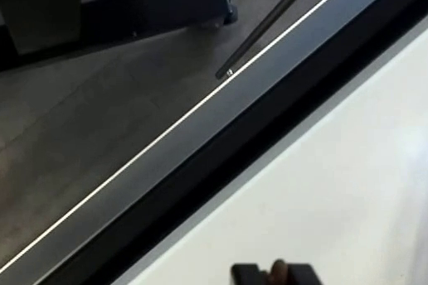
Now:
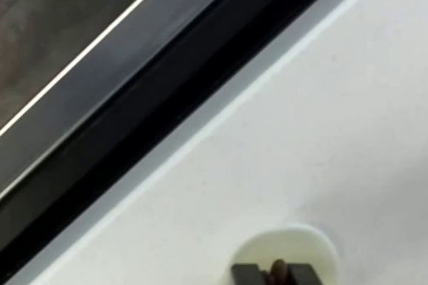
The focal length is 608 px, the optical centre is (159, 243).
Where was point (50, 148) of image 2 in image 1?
[40, 278]
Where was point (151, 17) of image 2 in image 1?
[115, 192]
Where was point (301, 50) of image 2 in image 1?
[210, 220]
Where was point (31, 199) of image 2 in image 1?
out of view
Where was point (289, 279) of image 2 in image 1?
on the gripper
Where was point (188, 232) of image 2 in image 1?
out of view
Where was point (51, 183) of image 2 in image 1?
out of view
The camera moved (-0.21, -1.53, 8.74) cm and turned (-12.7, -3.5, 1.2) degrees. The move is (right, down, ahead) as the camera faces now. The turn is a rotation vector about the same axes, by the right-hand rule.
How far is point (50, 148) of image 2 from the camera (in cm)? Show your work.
In image 1: (40, 278)
Lens distortion: small
Without the rotation = (40, 278) rotated by (12.7, 3.5, -1.2) degrees = (77, 145)
Disparity in x = 77 - 50 = 27 px
Pixels from centre = 77 - 159 = -82 px
Depth = (focal length * move right - pixels from centre * move ahead) / disparity = (608 * (-0.21) - (-82) * 8.74) / 27 = (-127.68 - (-716.68)) / 27 = 589 / 27 = 21.8 cm
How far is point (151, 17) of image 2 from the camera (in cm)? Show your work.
In image 1: (115, 192)
Lens distortion: small
Without the rotation = (115, 192) rotated by (12.7, 3.5, -1.2) degrees = (149, 52)
Disparity in y = 52 - 17 = 35 px
Pixels from centre = 52 - 243 = -191 px
Depth = (focal length * move down - pixels from centre * move ahead) / disparity = (608 * (-1.53) - (-191) * 8.74) / 35 = (-930.24 - (-1669.34)) / 35 = 739.1 / 35 = 21.1 cm
